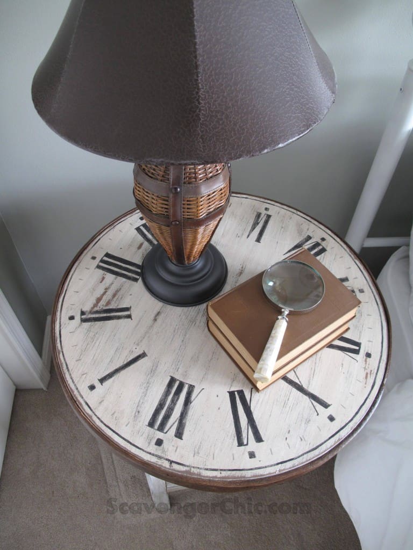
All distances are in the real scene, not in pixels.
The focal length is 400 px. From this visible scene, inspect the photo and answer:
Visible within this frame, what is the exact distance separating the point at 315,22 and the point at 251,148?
19.0 inches

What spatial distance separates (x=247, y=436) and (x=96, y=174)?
0.62 meters

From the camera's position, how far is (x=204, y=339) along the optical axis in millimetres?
640

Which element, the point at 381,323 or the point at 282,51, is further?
the point at 381,323

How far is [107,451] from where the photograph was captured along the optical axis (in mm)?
1010

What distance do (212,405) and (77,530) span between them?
1.96 feet

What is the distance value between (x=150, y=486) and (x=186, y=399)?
38cm

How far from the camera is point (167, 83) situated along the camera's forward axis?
0.33 meters

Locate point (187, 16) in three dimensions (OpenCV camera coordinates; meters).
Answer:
(-0.01, -0.20, 0.32)

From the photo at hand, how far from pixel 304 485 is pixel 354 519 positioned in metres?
0.29

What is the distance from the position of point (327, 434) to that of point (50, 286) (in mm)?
857

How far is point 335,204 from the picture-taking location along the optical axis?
1.04 m

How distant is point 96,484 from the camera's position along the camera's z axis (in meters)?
0.96

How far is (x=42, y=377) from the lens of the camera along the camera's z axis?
108cm

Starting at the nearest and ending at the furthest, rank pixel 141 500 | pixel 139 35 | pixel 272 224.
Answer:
pixel 139 35 → pixel 272 224 → pixel 141 500

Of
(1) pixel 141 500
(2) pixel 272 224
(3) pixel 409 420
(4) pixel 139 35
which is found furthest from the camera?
(1) pixel 141 500

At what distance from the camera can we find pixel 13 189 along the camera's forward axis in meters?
0.86

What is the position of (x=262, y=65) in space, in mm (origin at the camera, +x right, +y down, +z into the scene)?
(48, -180, 342)

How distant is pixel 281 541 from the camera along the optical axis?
0.89 m

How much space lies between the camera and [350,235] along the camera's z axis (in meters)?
0.93

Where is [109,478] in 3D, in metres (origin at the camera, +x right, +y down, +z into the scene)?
(-0.24, 0.49, 0.97)

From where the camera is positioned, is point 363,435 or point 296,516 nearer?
point 363,435

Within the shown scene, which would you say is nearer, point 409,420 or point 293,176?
point 409,420
